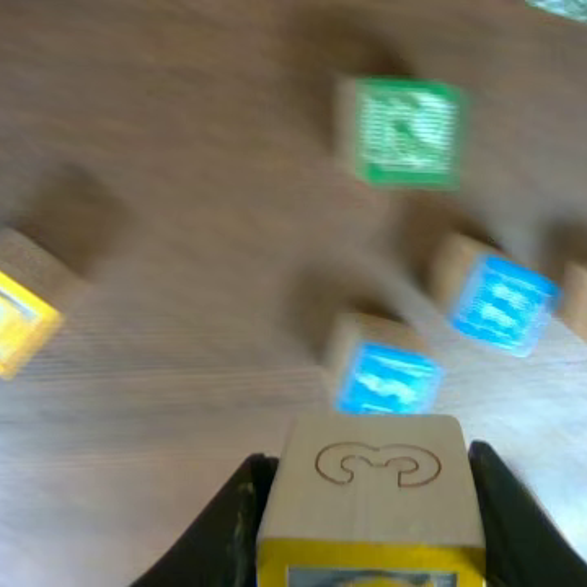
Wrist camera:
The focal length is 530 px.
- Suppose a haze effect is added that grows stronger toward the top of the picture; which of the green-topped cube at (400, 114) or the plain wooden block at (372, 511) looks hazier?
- The green-topped cube.
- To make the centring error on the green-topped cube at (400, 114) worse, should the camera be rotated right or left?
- Left.
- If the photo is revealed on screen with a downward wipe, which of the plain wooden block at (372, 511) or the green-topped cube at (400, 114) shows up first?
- The green-topped cube.
